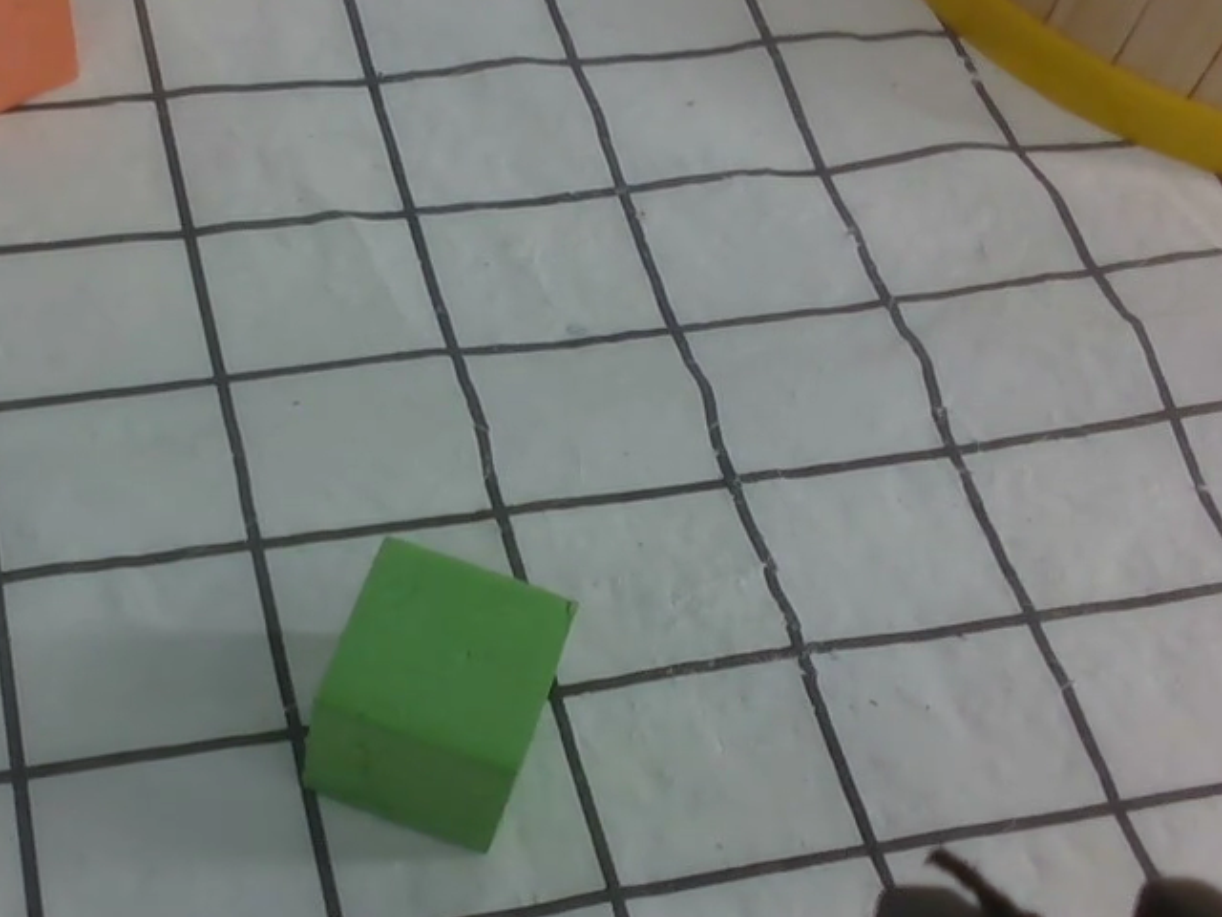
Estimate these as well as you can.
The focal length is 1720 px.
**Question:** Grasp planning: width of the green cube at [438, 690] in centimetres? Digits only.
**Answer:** 3.5

